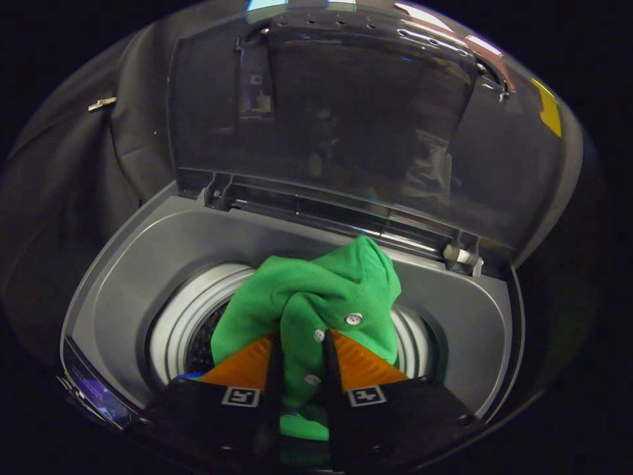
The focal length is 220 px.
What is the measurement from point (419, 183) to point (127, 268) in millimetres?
271

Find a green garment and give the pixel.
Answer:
(314, 297)

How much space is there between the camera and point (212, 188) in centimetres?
17.7

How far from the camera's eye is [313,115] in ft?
0.486

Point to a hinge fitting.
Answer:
[462, 256]

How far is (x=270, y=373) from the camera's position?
0.265 ft

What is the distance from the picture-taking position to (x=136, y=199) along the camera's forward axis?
2.097ft

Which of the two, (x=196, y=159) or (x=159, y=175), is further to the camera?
(x=159, y=175)

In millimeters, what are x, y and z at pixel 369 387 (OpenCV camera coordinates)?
(22, 66, 62)

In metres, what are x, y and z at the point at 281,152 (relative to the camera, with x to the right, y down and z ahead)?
(-0.030, -0.085, 0.172)

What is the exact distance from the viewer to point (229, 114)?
14.8cm

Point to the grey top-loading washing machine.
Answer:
[142,264]

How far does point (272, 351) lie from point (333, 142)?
178 millimetres

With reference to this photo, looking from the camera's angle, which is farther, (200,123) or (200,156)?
(200,156)

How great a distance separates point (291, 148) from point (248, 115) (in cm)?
5.1

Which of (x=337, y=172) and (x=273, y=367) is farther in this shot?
(x=337, y=172)

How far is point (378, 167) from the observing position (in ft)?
0.571

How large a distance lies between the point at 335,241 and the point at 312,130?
109 millimetres

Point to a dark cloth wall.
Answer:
[70, 171]

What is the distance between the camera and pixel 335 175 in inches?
7.17

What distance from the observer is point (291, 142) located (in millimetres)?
166
